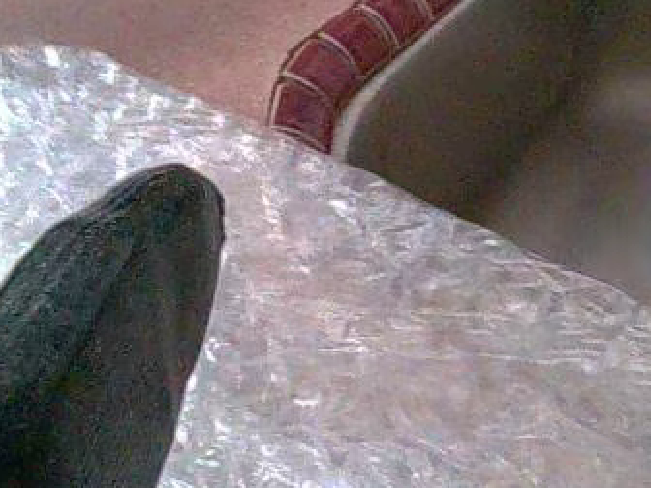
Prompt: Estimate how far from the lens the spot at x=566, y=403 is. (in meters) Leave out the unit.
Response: 0.102

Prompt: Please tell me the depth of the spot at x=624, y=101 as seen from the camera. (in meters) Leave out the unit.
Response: 0.393

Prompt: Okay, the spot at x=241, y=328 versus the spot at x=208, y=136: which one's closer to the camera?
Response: spot at x=241, y=328

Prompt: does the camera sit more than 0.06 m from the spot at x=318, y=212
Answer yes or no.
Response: Yes.

